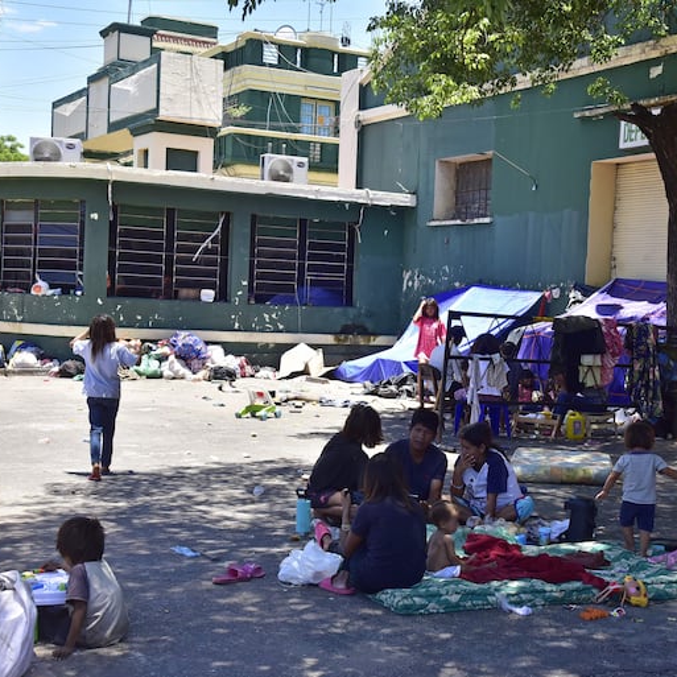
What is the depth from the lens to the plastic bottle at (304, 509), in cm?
819.5
